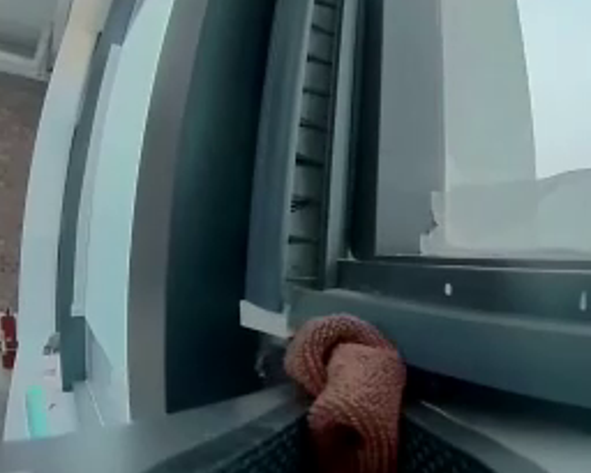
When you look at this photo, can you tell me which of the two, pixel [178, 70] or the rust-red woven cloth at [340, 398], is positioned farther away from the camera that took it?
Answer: Pixel [178, 70]
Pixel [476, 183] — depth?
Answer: 15.1 cm
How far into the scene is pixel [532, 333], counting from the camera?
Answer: 6.1 cm
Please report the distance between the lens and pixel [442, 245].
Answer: 15.7 cm
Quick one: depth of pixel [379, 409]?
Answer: 8.2 cm
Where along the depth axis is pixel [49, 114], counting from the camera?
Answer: 221.6 cm
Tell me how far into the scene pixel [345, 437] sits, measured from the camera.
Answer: 8.6 cm
